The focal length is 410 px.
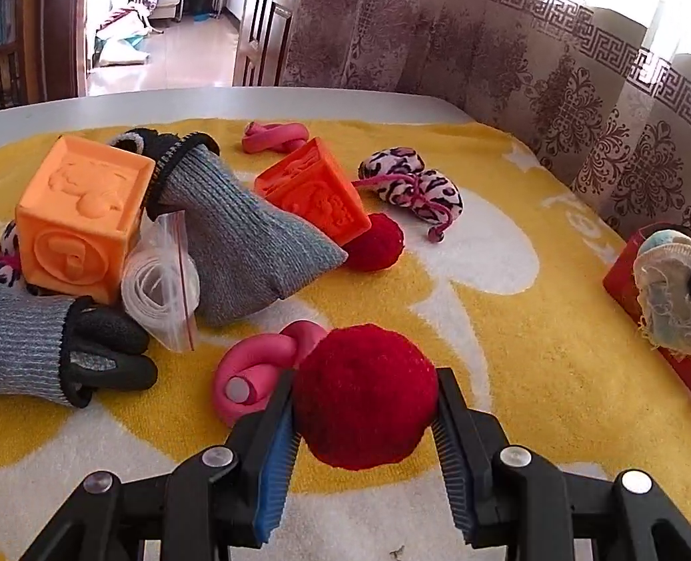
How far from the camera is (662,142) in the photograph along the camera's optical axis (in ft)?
1.291

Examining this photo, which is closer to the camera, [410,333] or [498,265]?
[410,333]

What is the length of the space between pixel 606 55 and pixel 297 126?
1.486 ft

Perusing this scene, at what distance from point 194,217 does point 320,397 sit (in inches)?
5.01

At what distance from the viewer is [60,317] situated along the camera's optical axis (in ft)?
0.471

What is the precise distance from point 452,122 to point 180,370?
534 millimetres

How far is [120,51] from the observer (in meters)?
2.355

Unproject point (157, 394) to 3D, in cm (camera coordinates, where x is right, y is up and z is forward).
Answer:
(-9.2, -5.5, 17.9)

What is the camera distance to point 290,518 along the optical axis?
5.84 inches

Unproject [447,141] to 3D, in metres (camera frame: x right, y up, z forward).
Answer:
(0.124, 0.171, 0.472)

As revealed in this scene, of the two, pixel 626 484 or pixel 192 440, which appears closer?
pixel 626 484

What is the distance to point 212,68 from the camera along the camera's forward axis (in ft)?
8.402

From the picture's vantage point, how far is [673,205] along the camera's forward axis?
1.325ft

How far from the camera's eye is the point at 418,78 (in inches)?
26.77

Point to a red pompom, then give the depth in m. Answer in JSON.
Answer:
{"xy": [364, 398], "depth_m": 0.099}

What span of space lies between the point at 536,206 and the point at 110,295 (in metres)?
0.407

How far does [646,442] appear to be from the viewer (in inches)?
7.81

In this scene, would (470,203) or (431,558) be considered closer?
(431,558)
